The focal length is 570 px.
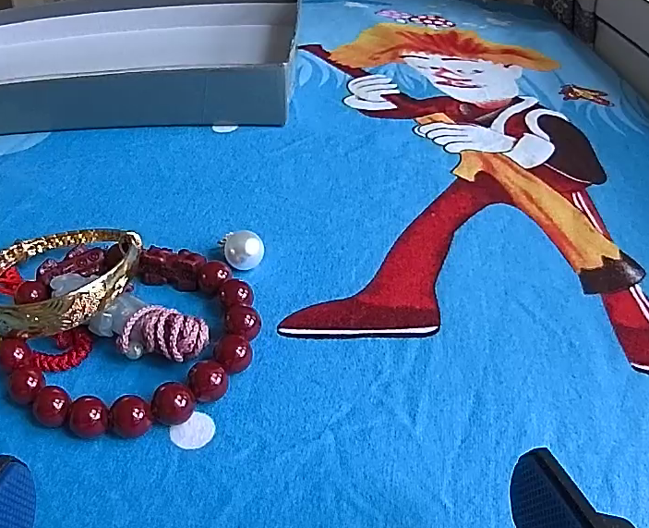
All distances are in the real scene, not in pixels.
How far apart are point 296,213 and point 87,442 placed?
12.1 centimetres

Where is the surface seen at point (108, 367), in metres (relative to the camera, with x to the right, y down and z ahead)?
(-0.066, 0.031, 0.164)

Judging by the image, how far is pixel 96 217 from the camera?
220mm

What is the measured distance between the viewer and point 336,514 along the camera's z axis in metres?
0.134

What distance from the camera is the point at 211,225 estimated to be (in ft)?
0.716

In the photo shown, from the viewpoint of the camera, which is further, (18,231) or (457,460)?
(18,231)

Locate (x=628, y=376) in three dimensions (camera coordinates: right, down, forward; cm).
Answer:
(10.3, 3.6, 17.0)

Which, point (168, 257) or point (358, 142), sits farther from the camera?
point (358, 142)

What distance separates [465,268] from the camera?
206mm

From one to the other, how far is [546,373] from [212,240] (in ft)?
0.419

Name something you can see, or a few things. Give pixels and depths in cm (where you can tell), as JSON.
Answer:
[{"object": "gold bangle", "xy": [64, 283]}, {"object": "shallow grey box", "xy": [87, 107], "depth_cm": 26.3}, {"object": "loose pearl", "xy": [246, 248], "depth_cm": 19.3}, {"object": "dark red bead bracelet", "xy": [133, 403]}]

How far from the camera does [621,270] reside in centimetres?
21.1

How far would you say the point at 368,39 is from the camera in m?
0.387

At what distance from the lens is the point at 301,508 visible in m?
0.135

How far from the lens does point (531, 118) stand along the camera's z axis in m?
0.307

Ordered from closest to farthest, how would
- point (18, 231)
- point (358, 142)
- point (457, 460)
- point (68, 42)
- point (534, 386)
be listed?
point (457, 460) < point (534, 386) < point (18, 231) < point (358, 142) < point (68, 42)

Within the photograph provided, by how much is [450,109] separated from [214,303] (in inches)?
7.45

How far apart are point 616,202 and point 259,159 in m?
0.171
